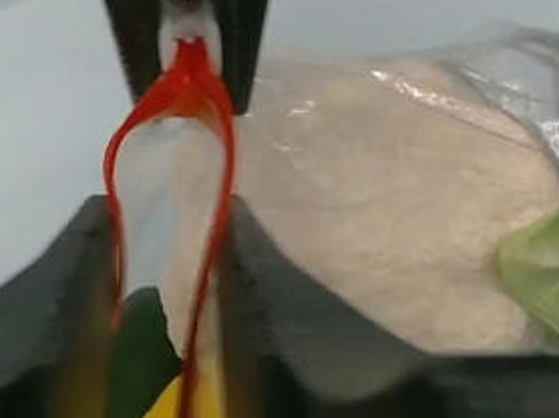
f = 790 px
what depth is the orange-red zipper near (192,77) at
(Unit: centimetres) 12.8 centimeters.
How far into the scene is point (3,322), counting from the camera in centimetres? 8.4 centimeters.
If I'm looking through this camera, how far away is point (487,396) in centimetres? 3.5 centimeters.
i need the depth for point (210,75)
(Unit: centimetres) 12.9 centimeters.
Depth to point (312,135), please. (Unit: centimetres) 40.6 centimeters.
